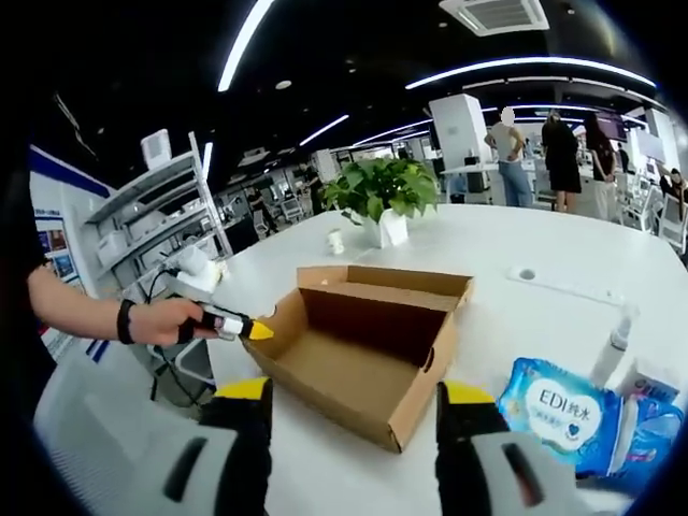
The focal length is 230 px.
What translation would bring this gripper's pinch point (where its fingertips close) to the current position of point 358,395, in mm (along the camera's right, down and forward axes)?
(-5, 105, 152)

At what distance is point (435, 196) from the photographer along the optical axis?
0.62 meters

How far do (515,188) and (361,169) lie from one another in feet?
8.25

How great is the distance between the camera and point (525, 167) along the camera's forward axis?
1961 mm

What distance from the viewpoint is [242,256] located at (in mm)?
1328

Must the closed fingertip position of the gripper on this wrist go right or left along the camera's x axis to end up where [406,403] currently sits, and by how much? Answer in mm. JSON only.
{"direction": "right", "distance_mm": 36}

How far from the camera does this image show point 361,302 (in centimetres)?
33.9

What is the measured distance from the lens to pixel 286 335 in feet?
1.33

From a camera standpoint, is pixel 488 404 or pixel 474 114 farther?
pixel 474 114

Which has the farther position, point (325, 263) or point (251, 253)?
point (251, 253)

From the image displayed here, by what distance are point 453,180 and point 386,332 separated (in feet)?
14.18

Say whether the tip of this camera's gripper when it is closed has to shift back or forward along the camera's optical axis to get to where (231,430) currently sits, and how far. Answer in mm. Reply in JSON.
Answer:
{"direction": "back", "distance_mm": 68}

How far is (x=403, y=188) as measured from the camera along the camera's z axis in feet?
2.05

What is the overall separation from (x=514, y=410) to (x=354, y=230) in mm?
970

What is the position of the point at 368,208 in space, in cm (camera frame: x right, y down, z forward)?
(3.8, -18.3, 57.9)

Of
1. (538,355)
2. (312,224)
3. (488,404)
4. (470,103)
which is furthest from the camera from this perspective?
(470,103)

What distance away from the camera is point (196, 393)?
30.65 inches

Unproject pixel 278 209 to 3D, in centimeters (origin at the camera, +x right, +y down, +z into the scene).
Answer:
(-198.8, -181.0, 560.1)

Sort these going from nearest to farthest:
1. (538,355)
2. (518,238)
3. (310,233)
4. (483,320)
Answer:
(538,355) → (483,320) → (518,238) → (310,233)

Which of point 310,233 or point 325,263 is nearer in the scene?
point 325,263

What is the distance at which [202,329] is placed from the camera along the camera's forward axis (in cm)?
28.4

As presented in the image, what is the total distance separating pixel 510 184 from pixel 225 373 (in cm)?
303.8

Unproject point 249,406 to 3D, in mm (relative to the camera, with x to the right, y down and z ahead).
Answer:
(-44, 55, 77)

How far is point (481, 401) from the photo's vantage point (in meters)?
0.07

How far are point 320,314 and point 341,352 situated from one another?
3.57 inches

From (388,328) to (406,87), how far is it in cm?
475.8

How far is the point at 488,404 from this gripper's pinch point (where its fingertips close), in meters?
0.07
